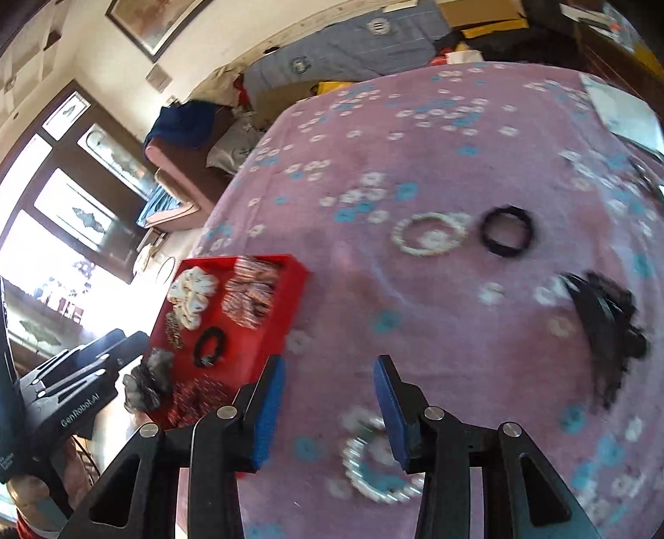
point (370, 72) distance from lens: 120 cm
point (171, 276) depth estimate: 218 cm
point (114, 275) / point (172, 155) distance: 230 cm
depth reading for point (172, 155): 142 cm
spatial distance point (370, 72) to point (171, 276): 227 cm
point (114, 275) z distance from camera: 266 cm
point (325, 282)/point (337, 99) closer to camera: point (325, 282)
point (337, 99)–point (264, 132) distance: 128 cm
